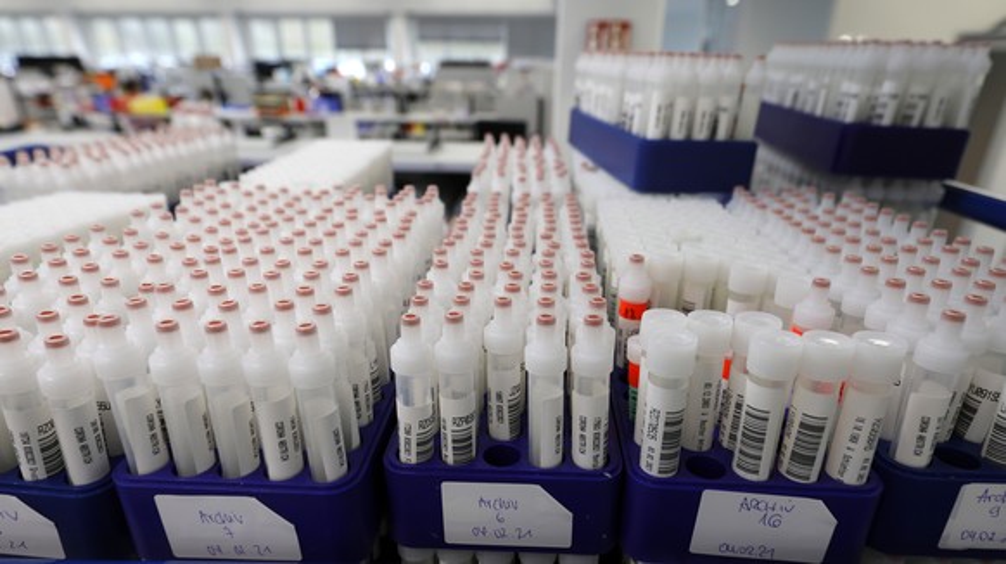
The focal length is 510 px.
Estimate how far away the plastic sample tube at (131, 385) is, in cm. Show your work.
Opposite edges: (102, 314), (155, 472)
Actual size ≈ 6.9 cm
Size in pixels = sqrt((155 - 102)^2 + (472 - 314)^2) = 167 px
Depth = focal length * actual size / size in pixels = 510 * 6.9 / 167 = 21.1 cm
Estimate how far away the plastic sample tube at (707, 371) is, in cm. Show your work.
Opposite edges: (710, 310), (704, 451)
Actual size ≈ 6.0 cm
Size in pixels = sqrt((710 - 704)^2 + (451 - 310)^2) = 141 px
Depth = focal length * actual size / size in pixels = 510 * 6.0 / 141 = 21.7 cm
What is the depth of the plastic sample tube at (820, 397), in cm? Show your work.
Opposite edges: (830, 331), (800, 483)
Actual size ≈ 6.0 cm
Size in pixels = sqrt((830 - 800)^2 + (483 - 331)^2) = 155 px
Depth = focal length * actual size / size in pixels = 510 * 6.0 / 155 = 19.7 cm
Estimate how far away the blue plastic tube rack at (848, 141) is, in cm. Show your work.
Opposite edges: (755, 132), (961, 160)
Actual size ≈ 19.8 cm
Size in pixels = sqrt((961 - 755)^2 + (160 - 132)^2) = 208 px
Depth = focal length * actual size / size in pixels = 510 * 19.8 / 208 = 48.5 cm
